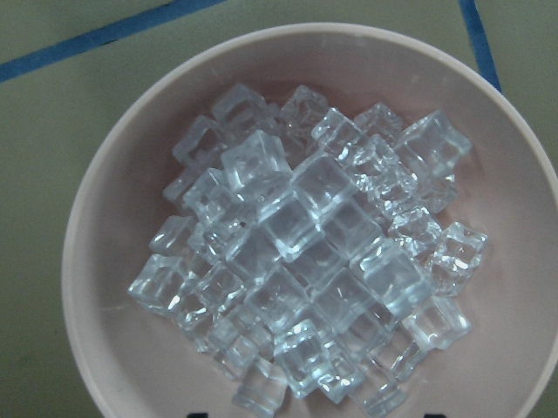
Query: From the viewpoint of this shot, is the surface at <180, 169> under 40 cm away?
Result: Yes.
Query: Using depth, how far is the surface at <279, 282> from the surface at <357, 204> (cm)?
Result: 5.4
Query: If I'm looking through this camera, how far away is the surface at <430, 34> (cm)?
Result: 24.4
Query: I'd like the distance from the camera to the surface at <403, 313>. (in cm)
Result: 20.1
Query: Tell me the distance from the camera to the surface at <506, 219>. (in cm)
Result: 18.7
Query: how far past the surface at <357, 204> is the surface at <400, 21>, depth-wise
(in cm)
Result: 4.7
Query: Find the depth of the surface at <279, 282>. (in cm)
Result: 19.8
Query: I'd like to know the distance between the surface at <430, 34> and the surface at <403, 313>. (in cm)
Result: 16.6
